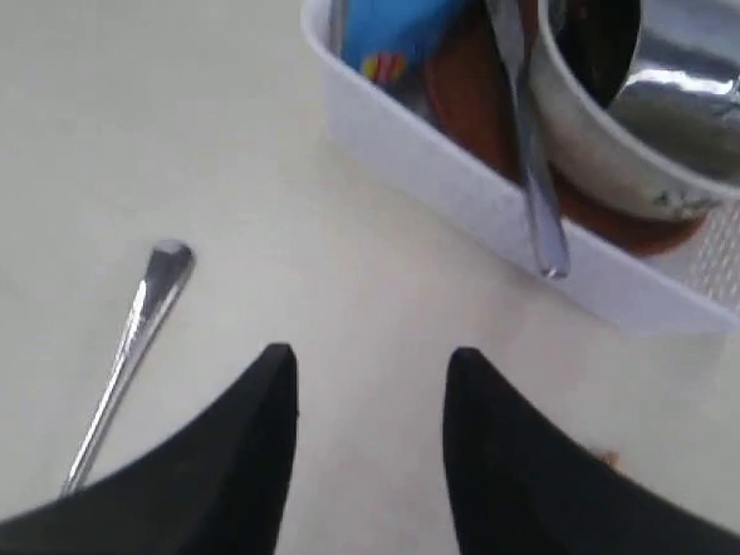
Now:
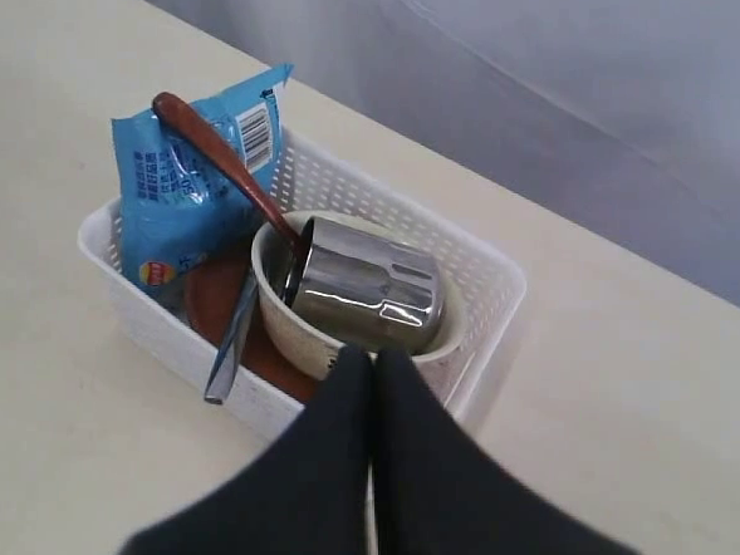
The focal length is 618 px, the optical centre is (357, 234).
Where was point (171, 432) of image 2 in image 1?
[409, 259]
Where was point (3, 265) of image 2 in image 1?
[164, 58]
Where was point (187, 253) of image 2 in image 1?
[427, 35]
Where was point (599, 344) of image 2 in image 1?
out of view
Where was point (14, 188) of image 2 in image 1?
out of view
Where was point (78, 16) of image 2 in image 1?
out of view
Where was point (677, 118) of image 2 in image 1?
out of view
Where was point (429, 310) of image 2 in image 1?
out of view
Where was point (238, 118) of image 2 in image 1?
out of view
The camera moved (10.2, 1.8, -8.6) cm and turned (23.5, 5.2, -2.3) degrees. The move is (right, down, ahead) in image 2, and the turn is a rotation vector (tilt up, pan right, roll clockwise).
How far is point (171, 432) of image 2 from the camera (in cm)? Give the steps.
Same point in image 1: (409, 259)
Lens distortion: small
Without the rotation = (409, 259) rotated by (-23.5, -5.2, 2.3) degrees = (348, 534)
Disparity in x = 348 - 171 = 177 px
Pixels from centre = 348 - 357 = -9 px
Depth = (focal length * move right - pixels from centre * move ahead) / disparity = (618 * 10.2 - (-9) * (-8.6)) / 177 = (6303.6 - 77.4) / 177 = 6226.2 / 177 = 35.2 cm
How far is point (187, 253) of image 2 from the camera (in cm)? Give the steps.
Same point in image 1: (427, 35)
Lens distortion: small
Without the rotation = (427, 35) rotated by (-23.5, -5.2, 2.3) degrees = (371, 297)
Disparity in x = 371 - 187 = 184 px
Pixels from centre = 371 - 357 = 14 px
Depth = (focal length * move right - pixels from centre * move ahead) / disparity = (618 * 10.2 - 14 * (-8.6)) / 184 = (6303.6 - (-120.4)) / 184 = 6424 / 184 = 34.9 cm
